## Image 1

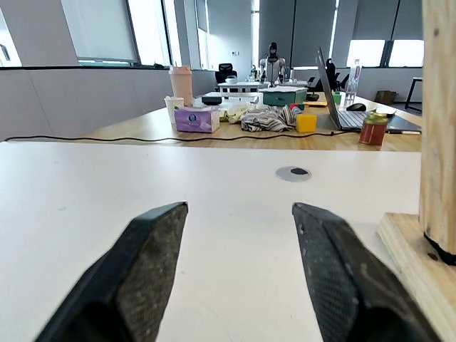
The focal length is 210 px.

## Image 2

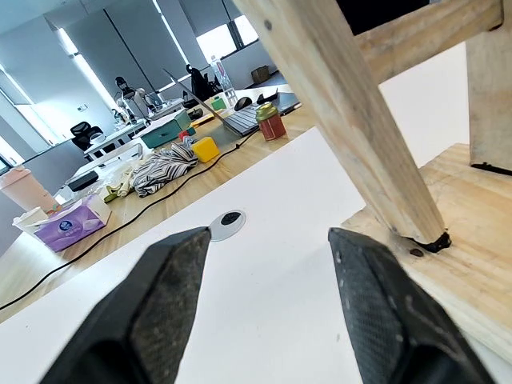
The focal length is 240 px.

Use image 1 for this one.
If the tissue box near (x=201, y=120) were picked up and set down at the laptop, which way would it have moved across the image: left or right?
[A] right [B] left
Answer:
[A]
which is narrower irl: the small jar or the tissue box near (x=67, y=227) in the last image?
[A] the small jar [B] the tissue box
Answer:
[A]
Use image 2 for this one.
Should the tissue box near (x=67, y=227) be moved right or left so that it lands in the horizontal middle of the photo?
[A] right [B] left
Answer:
[A]
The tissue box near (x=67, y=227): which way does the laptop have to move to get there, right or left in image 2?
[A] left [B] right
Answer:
[A]
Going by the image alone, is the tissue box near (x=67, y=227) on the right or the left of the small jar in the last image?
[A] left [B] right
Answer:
[A]
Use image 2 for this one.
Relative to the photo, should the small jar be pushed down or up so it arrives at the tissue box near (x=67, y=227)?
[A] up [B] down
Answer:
[B]
